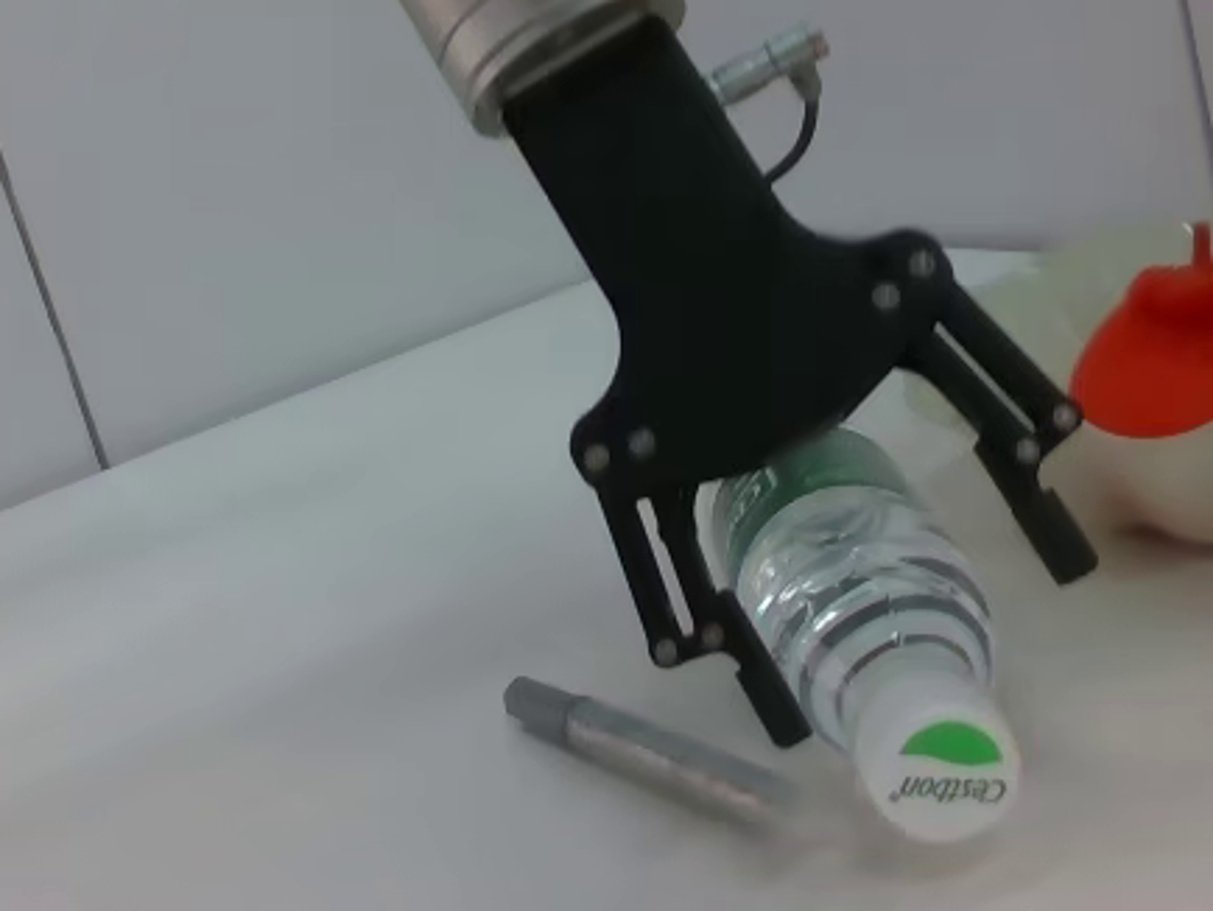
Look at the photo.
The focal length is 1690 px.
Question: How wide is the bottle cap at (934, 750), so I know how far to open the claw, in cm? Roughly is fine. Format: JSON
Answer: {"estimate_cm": 3}

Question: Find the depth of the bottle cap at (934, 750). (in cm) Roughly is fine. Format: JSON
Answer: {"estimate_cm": 35}

